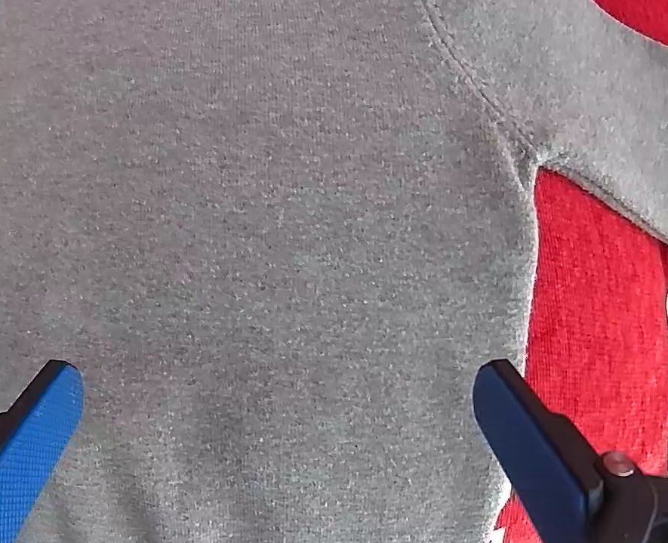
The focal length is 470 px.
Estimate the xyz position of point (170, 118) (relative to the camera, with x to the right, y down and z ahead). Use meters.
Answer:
(-0.073, -0.068, 0.191)

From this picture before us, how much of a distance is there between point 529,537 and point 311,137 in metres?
0.225

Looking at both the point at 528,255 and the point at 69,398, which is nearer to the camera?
the point at 69,398

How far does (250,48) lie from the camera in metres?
0.195

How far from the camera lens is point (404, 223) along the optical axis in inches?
7.42

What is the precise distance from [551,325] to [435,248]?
0.221ft

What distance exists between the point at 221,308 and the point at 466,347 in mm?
101

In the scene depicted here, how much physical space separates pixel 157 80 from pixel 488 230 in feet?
0.537

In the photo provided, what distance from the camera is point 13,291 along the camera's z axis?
17.8cm

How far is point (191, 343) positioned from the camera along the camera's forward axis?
0.181m

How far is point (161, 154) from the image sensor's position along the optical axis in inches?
7.45

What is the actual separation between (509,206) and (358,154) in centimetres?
6.8

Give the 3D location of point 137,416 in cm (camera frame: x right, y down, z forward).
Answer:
(-8.1, 6.3, 17.7)

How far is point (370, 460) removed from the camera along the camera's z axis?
18.1 centimetres

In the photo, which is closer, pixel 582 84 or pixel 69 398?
pixel 69 398

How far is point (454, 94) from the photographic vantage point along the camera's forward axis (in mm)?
195

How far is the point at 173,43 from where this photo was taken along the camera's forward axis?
19.4 cm

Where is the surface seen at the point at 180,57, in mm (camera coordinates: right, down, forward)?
(-71, -101, 194)

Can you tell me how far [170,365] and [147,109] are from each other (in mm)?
116

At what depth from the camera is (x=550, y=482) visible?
7.5 centimetres
